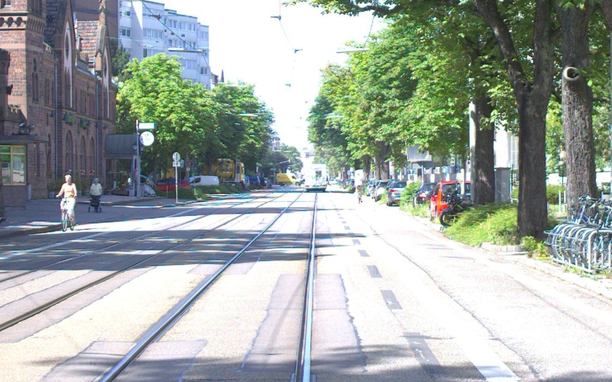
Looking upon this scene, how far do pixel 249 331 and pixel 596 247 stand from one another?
10.8m

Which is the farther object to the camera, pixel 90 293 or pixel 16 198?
pixel 16 198

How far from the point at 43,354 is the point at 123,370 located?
4.23ft

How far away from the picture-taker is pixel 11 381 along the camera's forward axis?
1155 centimetres

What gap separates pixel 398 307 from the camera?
1817 centimetres

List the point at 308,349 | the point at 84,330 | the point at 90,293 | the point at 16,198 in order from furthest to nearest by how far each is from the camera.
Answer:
the point at 16,198
the point at 90,293
the point at 84,330
the point at 308,349

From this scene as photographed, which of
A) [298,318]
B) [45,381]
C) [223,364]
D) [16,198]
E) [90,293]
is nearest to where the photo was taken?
[45,381]

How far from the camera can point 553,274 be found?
25.0 metres

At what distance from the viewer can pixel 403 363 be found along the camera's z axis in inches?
500

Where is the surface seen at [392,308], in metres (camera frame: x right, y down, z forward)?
(0.97, 1.31, 17.86)

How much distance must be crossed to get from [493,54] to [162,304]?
2782cm

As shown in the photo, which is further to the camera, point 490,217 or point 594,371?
point 490,217

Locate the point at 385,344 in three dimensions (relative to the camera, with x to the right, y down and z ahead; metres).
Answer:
(0.70, 1.35, 14.07)

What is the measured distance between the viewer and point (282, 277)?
76.1ft

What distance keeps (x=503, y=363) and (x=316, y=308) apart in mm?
5508

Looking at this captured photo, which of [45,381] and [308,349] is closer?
[45,381]

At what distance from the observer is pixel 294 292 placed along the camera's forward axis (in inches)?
798

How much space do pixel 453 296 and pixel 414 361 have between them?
22.6ft

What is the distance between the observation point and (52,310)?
17851 millimetres

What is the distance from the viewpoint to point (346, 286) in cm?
2116

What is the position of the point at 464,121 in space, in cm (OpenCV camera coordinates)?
(521, -225, 5233)

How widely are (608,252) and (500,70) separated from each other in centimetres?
2032

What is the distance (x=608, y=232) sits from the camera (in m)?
24.7
